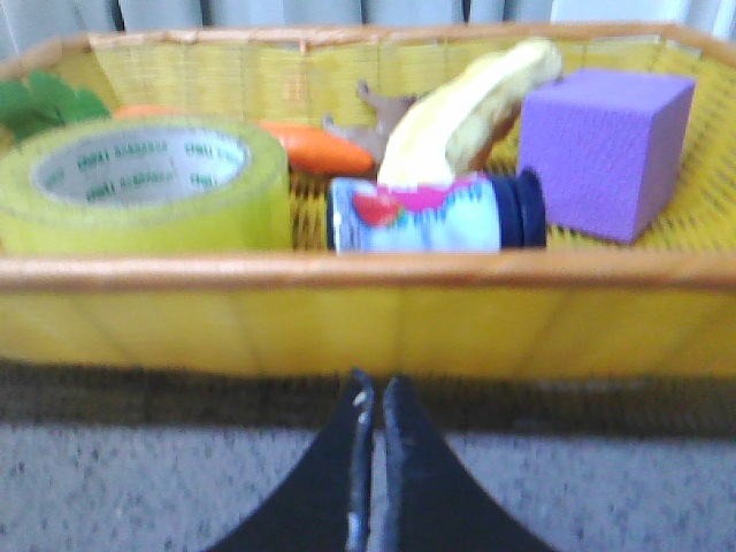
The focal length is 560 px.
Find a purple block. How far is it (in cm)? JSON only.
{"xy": [603, 150], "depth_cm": 25.1}
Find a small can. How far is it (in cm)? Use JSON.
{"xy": [431, 216], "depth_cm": 20.3}
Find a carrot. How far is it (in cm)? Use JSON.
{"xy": [311, 147], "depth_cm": 30.4}
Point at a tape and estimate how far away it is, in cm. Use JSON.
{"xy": [144, 185], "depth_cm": 26.8}
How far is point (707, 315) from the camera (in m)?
0.147
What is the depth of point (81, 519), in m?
0.158
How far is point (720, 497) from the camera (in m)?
0.163
